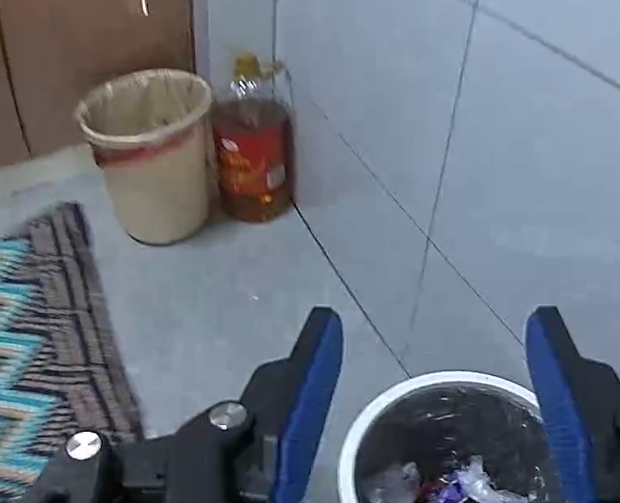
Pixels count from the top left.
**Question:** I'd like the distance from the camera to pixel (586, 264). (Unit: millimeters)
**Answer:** 377 millimeters

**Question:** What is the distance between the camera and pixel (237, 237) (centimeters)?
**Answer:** 106.0 centimeters

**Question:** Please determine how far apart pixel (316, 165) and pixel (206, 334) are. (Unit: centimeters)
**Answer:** 37.2 centimeters

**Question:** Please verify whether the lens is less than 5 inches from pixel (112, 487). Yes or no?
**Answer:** yes

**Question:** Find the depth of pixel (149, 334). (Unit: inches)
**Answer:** 34.8 inches

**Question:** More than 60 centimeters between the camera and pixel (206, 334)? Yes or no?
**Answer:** yes

